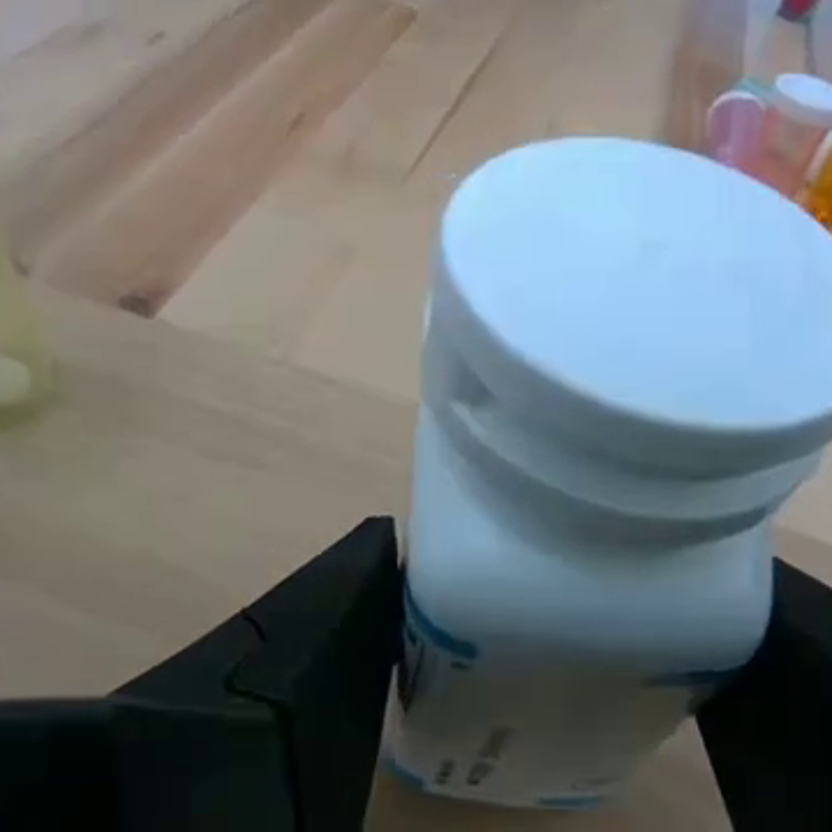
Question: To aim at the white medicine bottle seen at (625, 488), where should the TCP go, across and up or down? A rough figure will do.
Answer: right: 0.00 m and up: 0.03 m

